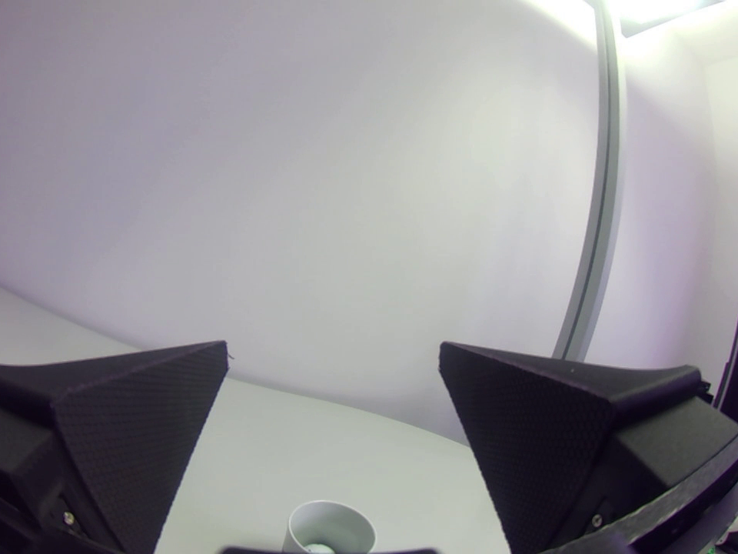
In camera coordinates, point [284, 268] has a depth of 27.3 inches.
In camera coordinates, point [520, 340] has a depth of 33.0 inches.
In camera coordinates, point [392, 450] has a depth of 23.4 inches.
In camera coordinates, point [457, 331] has a depth of 31.2 inches.
